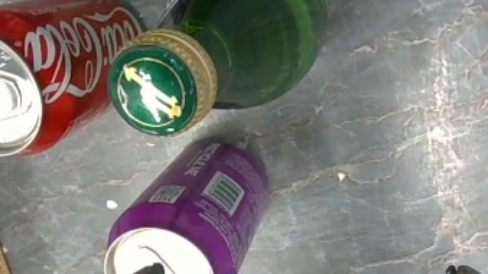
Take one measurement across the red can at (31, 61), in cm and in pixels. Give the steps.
Real span ≈ 6.6 cm
Edges: (22, 1), (45, 149)
Span in pixels = sqrt((45 - 22)^2 + (149 - 1)^2) = 150 px
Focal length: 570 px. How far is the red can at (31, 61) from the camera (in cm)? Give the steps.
Distance = focal length * real span / span in pixels = 570 * 6.6 / 150 = 25.1 cm
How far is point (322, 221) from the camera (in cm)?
37.0
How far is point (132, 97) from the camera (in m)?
0.150
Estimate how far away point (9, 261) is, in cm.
41.4
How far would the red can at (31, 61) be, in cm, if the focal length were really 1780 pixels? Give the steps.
Distance = focal length * real span / span in pixels = 1780 * 6.6 / 150 = 78.3 cm
